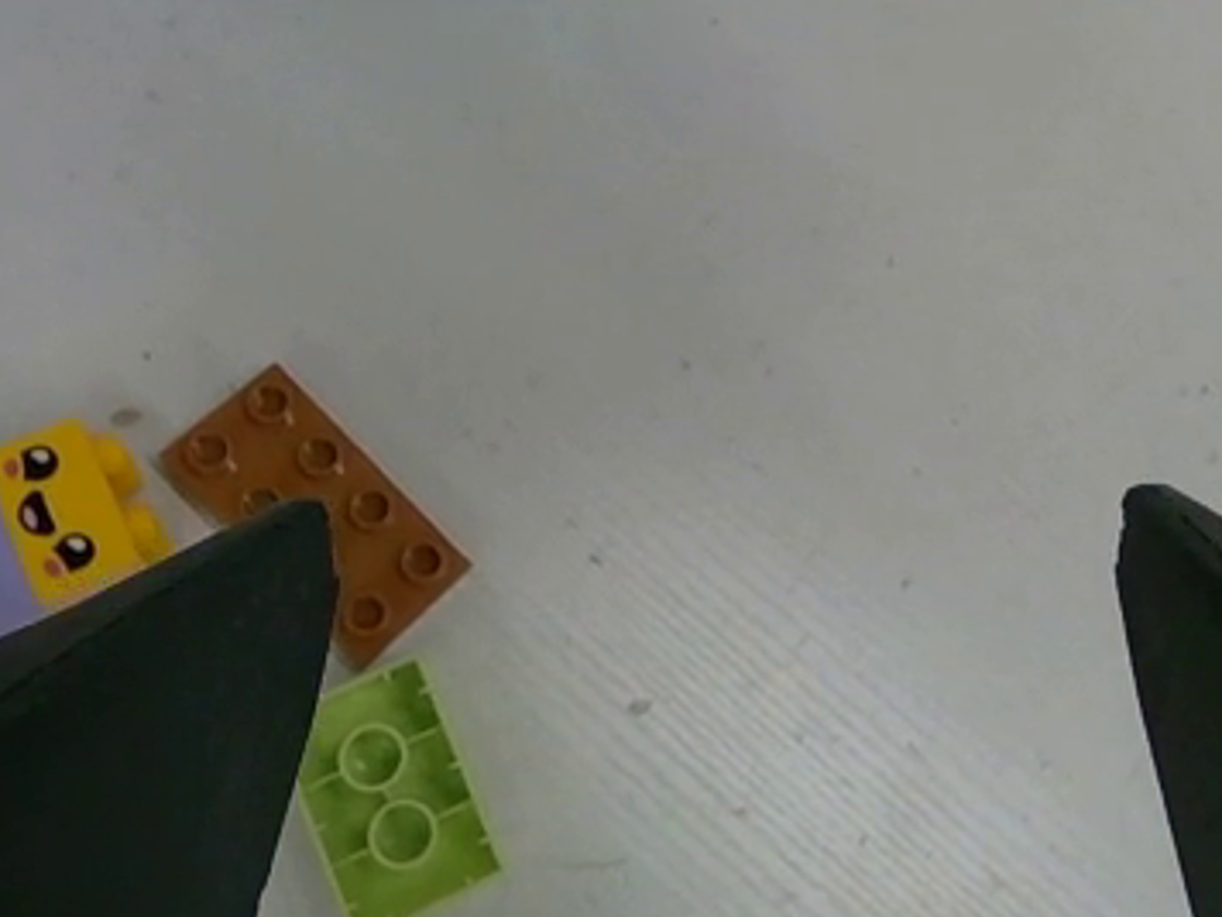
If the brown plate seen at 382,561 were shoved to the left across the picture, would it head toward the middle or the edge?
the edge
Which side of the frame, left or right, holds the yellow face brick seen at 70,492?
left
